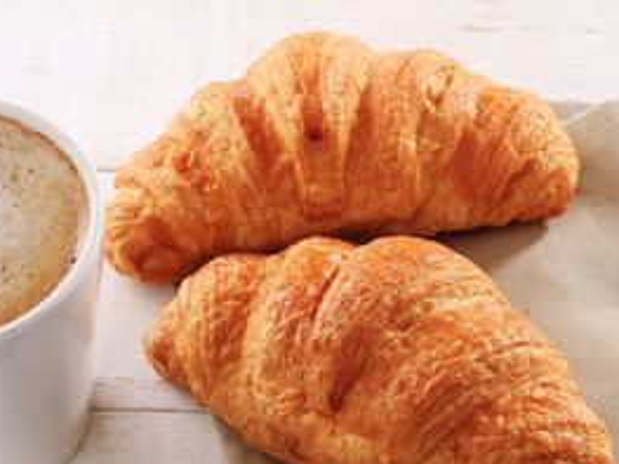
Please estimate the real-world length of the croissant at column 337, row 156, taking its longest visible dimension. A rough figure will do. 0.14 m
